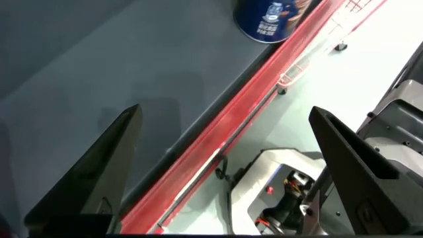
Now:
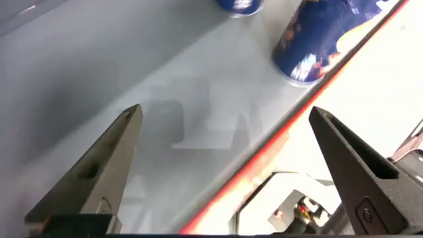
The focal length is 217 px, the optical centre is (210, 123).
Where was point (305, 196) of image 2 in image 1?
[294, 170]
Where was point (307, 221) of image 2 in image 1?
[297, 195]
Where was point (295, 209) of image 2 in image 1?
[285, 185]
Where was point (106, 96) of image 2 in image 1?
[51, 48]
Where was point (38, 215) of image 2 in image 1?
on the gripper
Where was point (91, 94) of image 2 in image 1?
[32, 47]
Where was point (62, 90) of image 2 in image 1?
out of view
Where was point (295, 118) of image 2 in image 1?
[269, 59]
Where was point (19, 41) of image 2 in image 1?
out of view
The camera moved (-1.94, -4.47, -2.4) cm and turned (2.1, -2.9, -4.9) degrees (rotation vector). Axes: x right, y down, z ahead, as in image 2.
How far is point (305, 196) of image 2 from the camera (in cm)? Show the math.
In image 1: (294, 170)
Lens distortion: small
With the camera's turn undone = (294, 170) rotated by (-2.1, 2.9, 4.9) degrees = (303, 187)
Shift in y = 187 − 196 = -9 px, too small to triangulate
Depth by eye ≈ 95.3 cm
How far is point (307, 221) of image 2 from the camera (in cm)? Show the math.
In image 1: (297, 195)
Lens distortion: small
With the camera's turn undone = (297, 195) rotated by (-2.1, 2.9, 4.9) degrees = (304, 214)
Shift in y = 214 − 221 = -7 px, too small to triangulate
Depth by eye ≈ 93.0 cm
